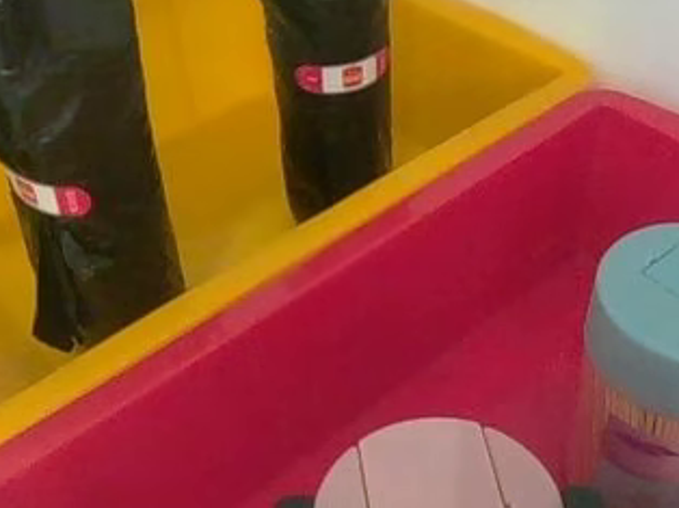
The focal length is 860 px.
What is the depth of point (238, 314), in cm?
21.8
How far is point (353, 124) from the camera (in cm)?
29.7
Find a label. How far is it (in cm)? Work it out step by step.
Position in the image: (331, 81)
Edge pixels: (299, 85), (388, 66)
Apparent size = sqrt((388 - 299)**2 + (85 - 66)**2) = 91 px
Real size ~ 3.2 cm
Depth = focal length * real size / apparent size = 860 * 3.2 / 91 = 30.2 cm
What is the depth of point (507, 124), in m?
0.276
